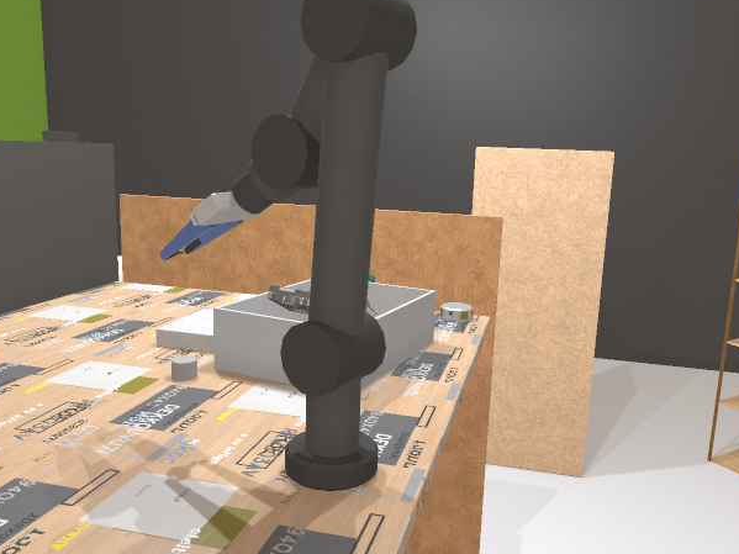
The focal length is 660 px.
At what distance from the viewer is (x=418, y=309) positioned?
1404mm

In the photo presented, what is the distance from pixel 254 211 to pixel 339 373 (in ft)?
0.888

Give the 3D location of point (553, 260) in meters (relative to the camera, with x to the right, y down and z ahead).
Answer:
(0.680, -0.059, 2.423)

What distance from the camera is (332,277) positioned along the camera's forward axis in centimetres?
80.6

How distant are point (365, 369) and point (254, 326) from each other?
0.429m

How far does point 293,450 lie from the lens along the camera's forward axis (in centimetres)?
86.9

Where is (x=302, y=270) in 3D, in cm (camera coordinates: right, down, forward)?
(-19.6, -1.8, 194.7)

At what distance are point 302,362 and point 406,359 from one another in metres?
0.571

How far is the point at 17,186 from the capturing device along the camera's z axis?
1.652m

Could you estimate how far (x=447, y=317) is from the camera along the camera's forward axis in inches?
66.67

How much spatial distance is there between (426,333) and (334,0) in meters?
0.866

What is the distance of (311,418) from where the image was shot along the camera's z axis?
856mm

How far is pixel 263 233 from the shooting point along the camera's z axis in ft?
6.430

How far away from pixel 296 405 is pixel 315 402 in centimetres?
27.7

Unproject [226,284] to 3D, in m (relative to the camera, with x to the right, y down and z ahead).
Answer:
(-0.435, 0.023, 2.022)

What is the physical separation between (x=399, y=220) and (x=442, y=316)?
312 mm

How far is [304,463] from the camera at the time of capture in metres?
0.840

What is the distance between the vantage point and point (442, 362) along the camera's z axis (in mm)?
1366
